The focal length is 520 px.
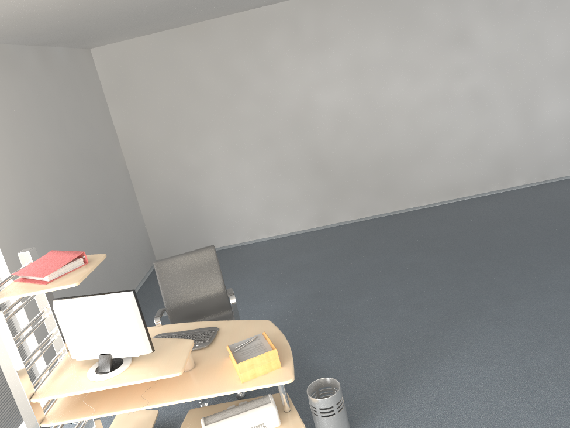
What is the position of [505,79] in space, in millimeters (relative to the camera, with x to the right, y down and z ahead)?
(2818, -1707, 6576)

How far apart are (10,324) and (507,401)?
3.70 m

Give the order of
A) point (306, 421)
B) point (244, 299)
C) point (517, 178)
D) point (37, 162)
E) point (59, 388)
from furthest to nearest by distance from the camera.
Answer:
point (517, 178) > point (244, 299) > point (37, 162) > point (306, 421) > point (59, 388)

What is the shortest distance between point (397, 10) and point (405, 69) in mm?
728

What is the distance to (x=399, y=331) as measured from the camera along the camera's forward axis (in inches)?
167

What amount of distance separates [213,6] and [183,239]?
326 centimetres

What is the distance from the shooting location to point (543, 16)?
635 cm

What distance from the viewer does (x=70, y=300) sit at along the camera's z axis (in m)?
2.86

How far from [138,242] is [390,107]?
3765 mm

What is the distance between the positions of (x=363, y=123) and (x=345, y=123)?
24cm

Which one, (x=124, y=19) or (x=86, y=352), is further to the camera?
(x=124, y=19)

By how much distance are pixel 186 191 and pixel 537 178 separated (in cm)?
474

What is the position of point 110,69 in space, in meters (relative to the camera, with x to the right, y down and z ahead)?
(-2.25, -1.86, 6.71)

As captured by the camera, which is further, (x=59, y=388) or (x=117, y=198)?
(x=117, y=198)

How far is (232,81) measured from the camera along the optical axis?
6.70m

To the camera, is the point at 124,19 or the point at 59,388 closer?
the point at 59,388

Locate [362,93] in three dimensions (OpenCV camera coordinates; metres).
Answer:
(1.01, -1.56, 6.69)

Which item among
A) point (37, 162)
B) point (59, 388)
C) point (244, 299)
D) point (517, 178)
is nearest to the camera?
point (59, 388)

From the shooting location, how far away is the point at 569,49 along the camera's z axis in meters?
6.45

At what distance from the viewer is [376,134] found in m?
6.83

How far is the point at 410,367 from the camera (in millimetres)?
3752

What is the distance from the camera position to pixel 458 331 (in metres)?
4.04

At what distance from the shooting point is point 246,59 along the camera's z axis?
6.62 metres
